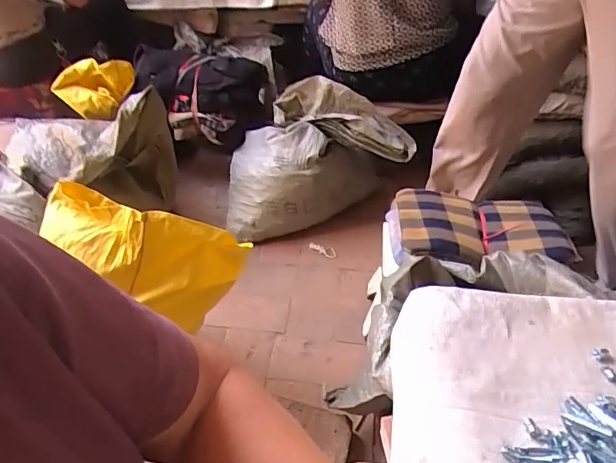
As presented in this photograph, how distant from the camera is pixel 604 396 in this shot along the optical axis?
452mm

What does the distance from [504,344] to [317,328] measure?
2.077ft

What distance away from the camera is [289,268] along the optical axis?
119.6cm

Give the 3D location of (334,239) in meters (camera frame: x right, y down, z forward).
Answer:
(0.073, 0.022, 1.306)

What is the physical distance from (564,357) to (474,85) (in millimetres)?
798

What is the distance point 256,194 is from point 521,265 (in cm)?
65.2

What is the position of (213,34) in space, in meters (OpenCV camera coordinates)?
(-0.275, -0.573, 1.383)

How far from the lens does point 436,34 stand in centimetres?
111.2

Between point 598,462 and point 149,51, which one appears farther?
point 149,51

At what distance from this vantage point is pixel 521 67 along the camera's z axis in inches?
39.79

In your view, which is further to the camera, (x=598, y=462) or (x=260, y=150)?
(x=260, y=150)

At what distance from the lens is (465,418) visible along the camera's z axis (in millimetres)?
433

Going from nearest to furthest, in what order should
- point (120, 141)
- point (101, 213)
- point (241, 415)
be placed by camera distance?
point (241, 415) < point (101, 213) < point (120, 141)

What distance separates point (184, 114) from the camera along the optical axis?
47.83 inches

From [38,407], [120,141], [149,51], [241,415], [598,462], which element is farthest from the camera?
[149,51]

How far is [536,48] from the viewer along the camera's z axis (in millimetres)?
971

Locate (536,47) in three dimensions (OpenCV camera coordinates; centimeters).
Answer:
(46.8, -37.7, 97.1)

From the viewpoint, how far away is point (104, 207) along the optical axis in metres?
0.689

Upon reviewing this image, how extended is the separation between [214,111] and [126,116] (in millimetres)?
260

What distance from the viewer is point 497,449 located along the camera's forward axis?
417mm

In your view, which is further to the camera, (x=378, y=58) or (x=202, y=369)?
(x=378, y=58)

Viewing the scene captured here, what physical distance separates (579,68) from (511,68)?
11.88 inches

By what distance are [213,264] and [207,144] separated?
0.689 m
